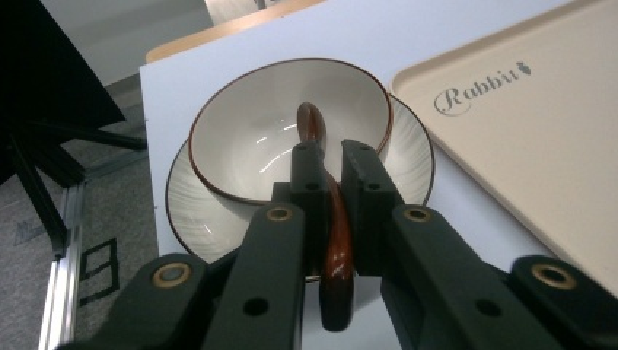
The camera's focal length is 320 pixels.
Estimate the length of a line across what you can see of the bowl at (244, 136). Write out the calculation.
Physical size ≈ 11.5 cm
Edge pixels: (189, 159), (387, 93)
Size in the image = √((387 - 189)² + (159 - 93)²) = 209 px
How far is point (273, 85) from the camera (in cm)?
21.7
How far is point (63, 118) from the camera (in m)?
1.15
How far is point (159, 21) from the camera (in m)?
1.56
